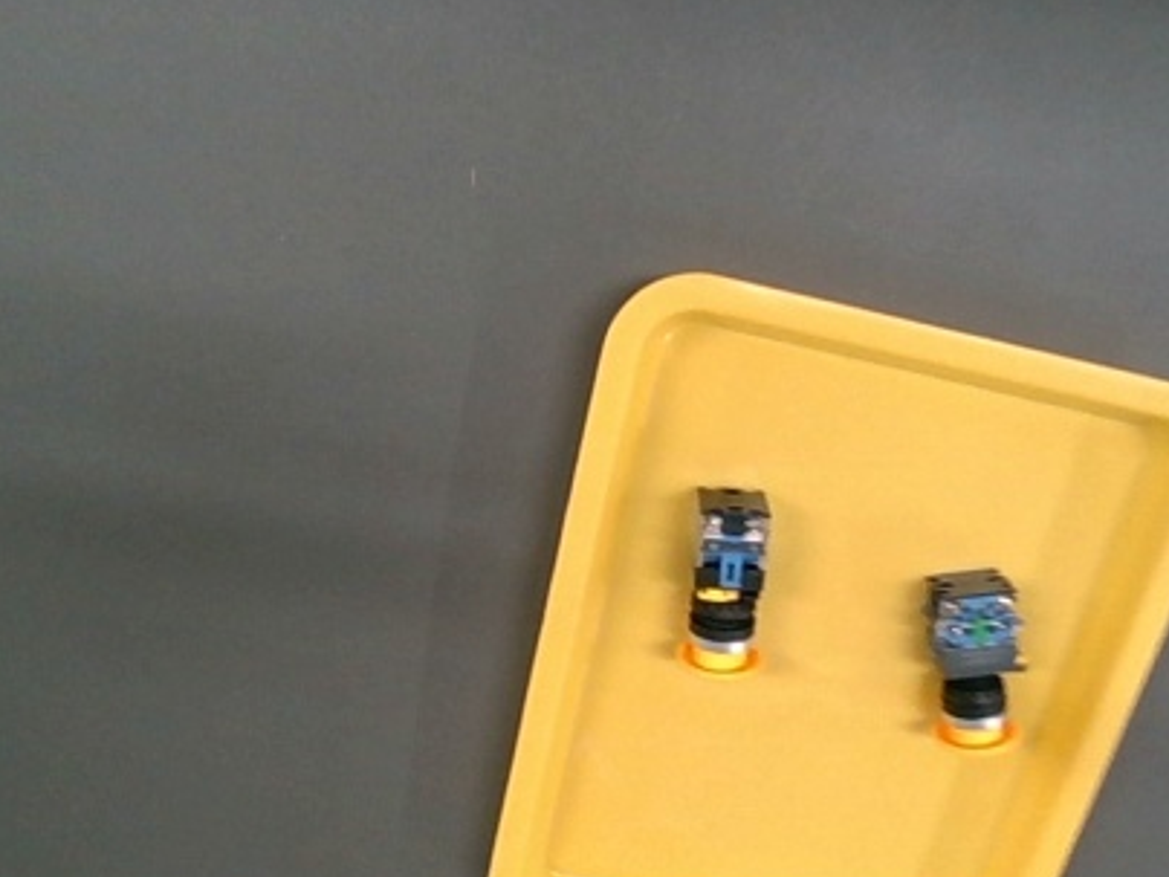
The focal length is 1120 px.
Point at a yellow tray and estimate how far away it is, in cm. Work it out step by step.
Pixel: (724, 832)
Endpoints: (550, 594), (1122, 726)
Apparent size = √((1122 − 550)² + (726 − 594)²) = 587 px
Real size ≈ 26.5 cm
Distance = focal length × real size / apparent size = 1120 × 26.5 / 587 = 50.6 cm
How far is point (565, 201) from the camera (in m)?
0.45
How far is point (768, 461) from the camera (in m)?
0.49
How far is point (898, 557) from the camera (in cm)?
50.4
